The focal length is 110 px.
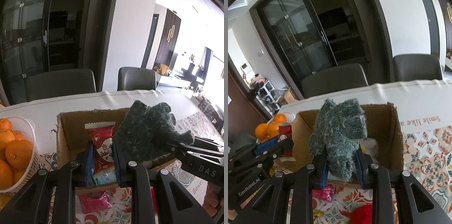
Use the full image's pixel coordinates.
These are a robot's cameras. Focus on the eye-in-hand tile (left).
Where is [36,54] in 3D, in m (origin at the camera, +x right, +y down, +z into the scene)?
(-0.920, -0.748, 0.926)

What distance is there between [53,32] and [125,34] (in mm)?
2413

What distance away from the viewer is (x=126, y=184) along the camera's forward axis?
63 millimetres

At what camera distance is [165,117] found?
14.0 centimetres

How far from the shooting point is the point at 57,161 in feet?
0.406

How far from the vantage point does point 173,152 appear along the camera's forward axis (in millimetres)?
107

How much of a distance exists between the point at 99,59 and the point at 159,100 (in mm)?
1027

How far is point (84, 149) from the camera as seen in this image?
29.5 cm

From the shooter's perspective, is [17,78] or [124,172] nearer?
[124,172]

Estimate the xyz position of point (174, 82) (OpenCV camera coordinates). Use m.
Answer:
(1.868, -0.899, 2.675)

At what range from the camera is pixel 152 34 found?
2.227m

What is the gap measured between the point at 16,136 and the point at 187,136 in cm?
40.0

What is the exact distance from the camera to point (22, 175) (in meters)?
0.139

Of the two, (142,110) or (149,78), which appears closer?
(142,110)

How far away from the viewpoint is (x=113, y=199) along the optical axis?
0.205 m

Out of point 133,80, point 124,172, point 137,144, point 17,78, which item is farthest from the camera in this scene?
point 17,78

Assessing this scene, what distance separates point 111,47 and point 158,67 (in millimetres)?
1897
